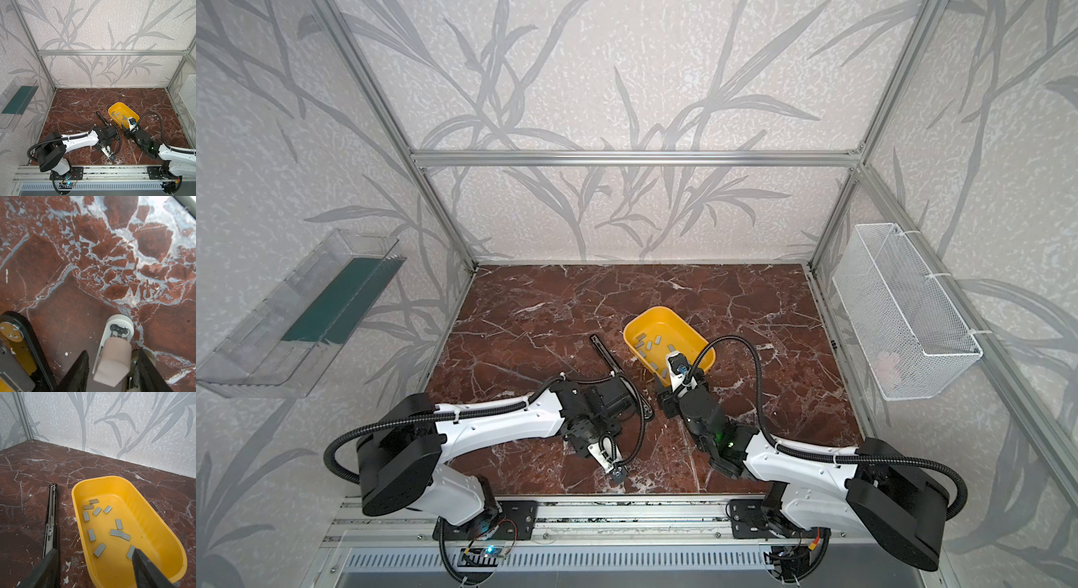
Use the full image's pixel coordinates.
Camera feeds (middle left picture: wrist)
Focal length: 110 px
How far in front of the tool tip does the long black stapler at (x=28, y=340) sit along the approach axis, ignoring sideways offset?
around 3.4 cm
How far is the pink-and-white mini stapler at (x=114, y=353) from the end of the gripper fingers?
around 2.5 cm
Figure out whether the long black stapler at (x=28, y=340) lies left or right of the hand.
left
